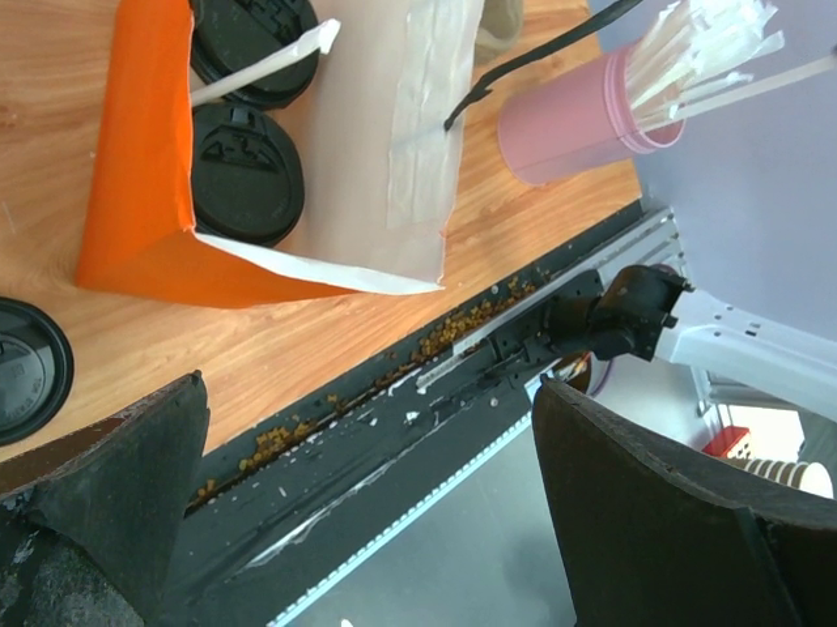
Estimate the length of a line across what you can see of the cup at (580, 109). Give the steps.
Actual size ≈ 9.8 cm
Edge pixels: (566, 73), (603, 164)
Size in the image = √((603 − 566)² + (164 − 73)²) = 98 px
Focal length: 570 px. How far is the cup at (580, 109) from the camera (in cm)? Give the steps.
Depth = focal length × actual size / size in the image = 570 × 9.8 / 98 = 57.0 cm
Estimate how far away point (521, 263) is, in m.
0.644
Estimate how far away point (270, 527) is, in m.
0.467
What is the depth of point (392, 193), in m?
0.272
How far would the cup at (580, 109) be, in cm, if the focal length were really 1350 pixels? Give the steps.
Depth = focal length × actual size / size in the image = 1350 × 9.8 / 98 = 135.0 cm
